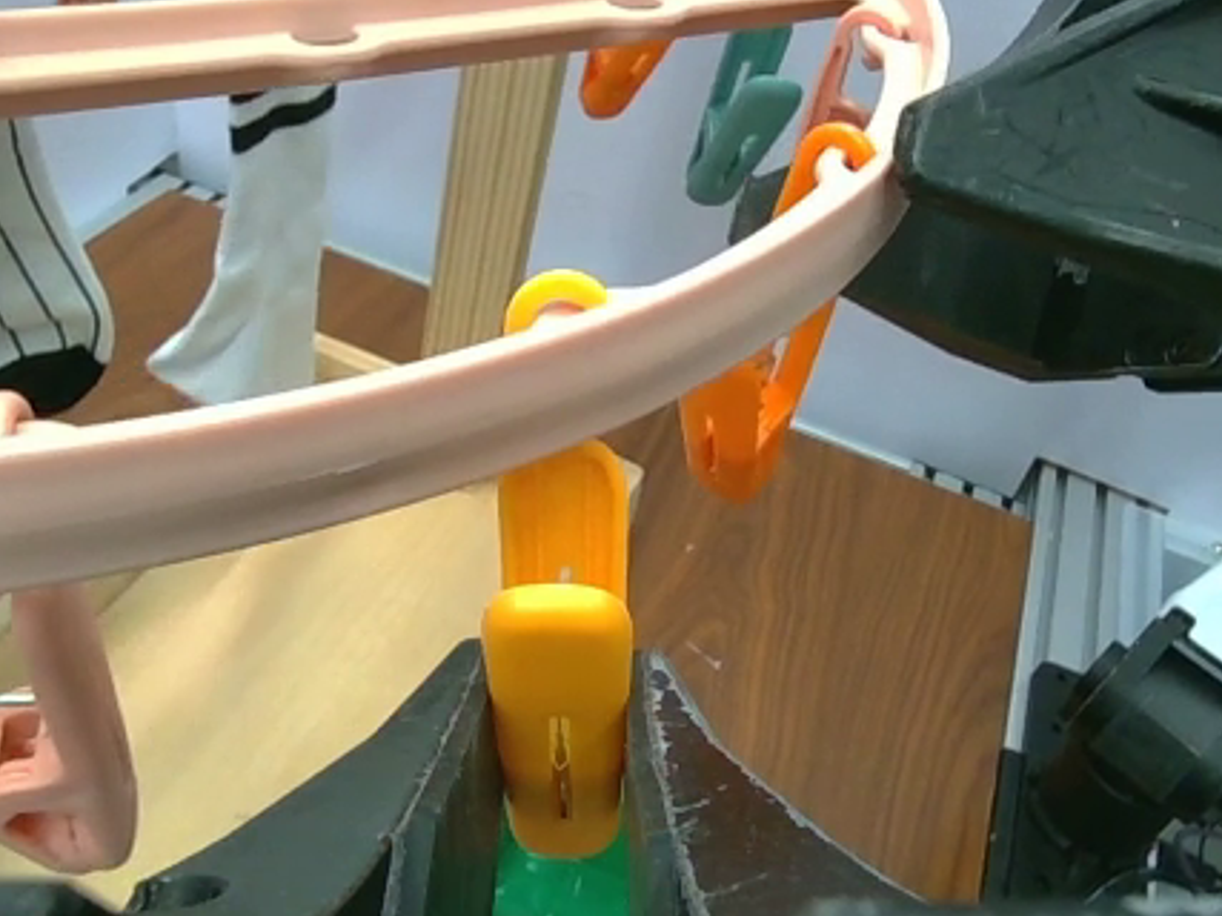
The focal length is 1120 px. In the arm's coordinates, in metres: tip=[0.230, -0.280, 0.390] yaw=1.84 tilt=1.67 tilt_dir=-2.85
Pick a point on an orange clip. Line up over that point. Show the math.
Orange clip: at (559, 691)
Where the gripper would land: (563, 668)
Gap right in the image ≈ -0.002 m
Gap up in the image ≈ -0.020 m
Image right, in the arm's axes = (cos(yaw), sin(yaw)) = (cos(1.84), sin(1.84)) = (-0.266, 0.964)
Image up, in the arm's axes = (-sin(yaw), cos(yaw)) = (-0.964, -0.266)
Move = gap right × image right + gap up × image up = -0.002 × (-0.266, 0.964) + (-0.020) × (-0.964, -0.266) = (0.020, 0.003) m
Goal = tip + move = (0.230, -0.280) + (0.020, 0.003) = (0.250, -0.277) m
Length of the move = √(0.020² + 0.003²) = 0.02022 m
Lined up to begin with (within 0.02 m)? 0.02022 ≥ 0.02, so no
